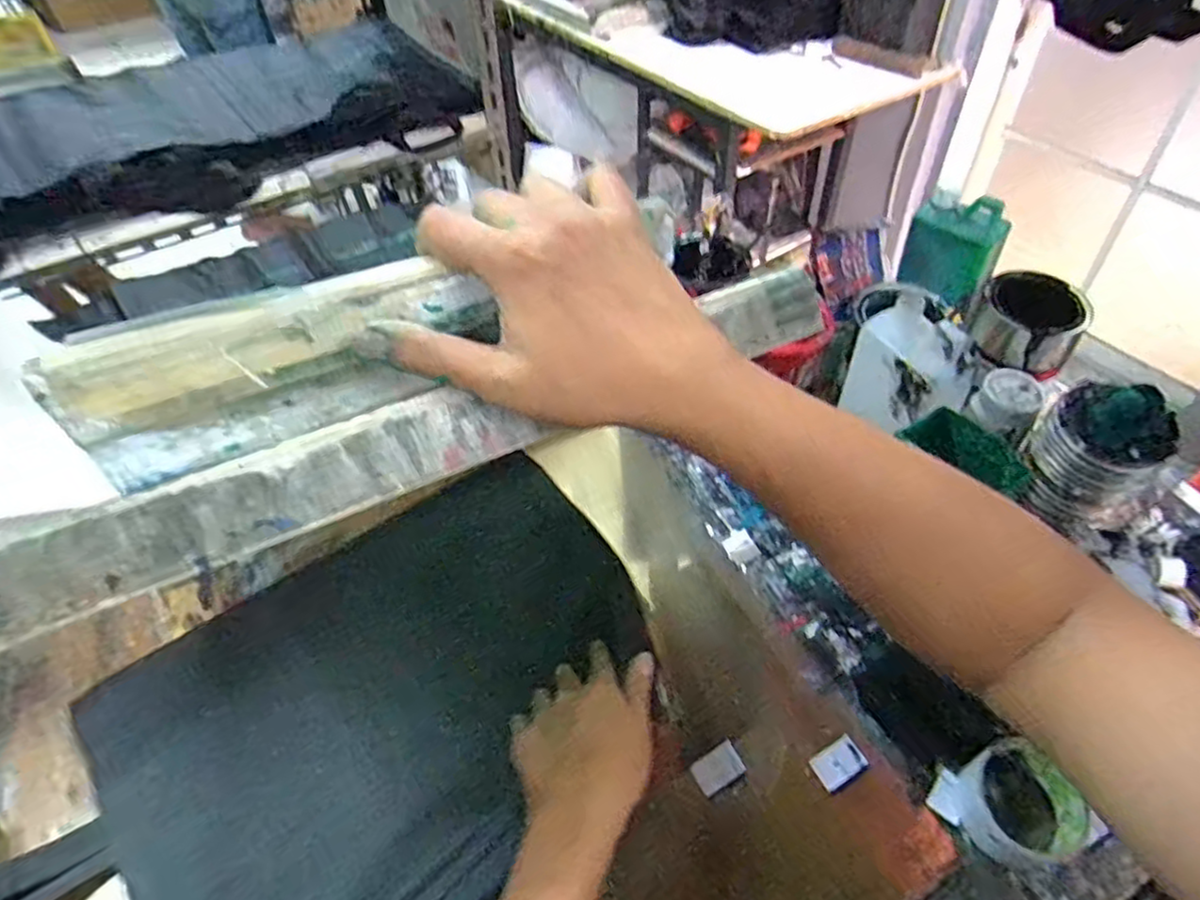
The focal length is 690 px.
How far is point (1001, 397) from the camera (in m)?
0.699
